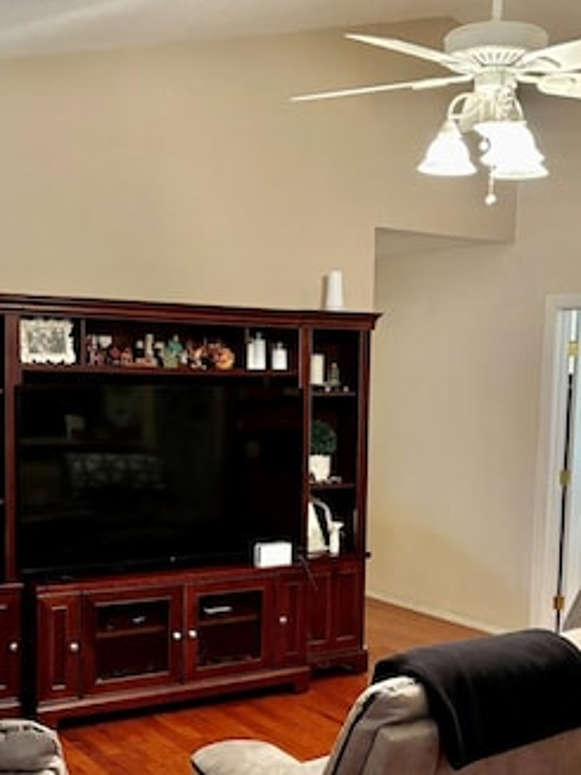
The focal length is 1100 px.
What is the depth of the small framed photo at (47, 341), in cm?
487.9
